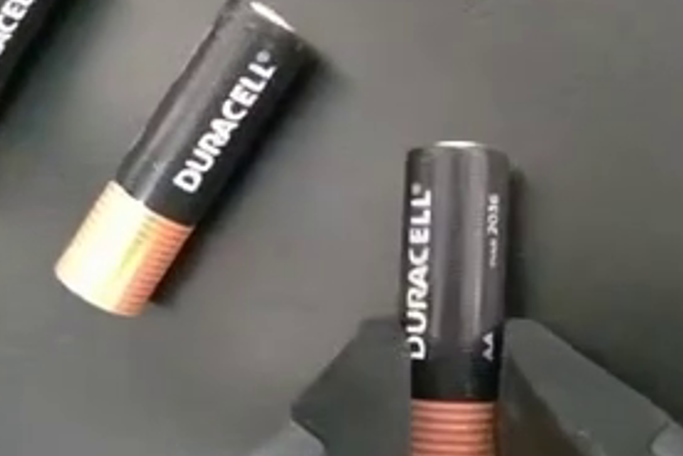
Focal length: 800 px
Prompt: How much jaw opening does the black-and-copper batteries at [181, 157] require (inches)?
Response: Approx. 0.5 in.

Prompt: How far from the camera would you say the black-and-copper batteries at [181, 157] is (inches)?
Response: Approx. 4.1 in.

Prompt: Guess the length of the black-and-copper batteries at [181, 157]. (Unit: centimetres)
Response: Approx. 4.5 cm.

